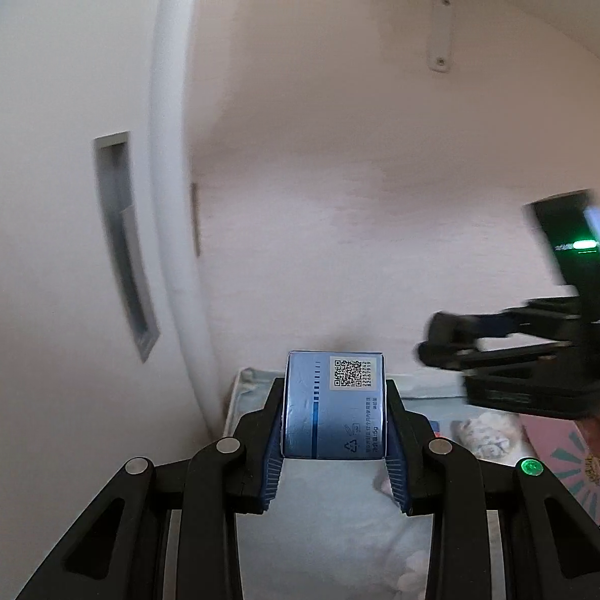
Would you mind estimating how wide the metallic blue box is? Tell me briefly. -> Around 34 millimetres, I'd say.
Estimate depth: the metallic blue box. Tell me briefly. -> 101 millimetres, roughly.
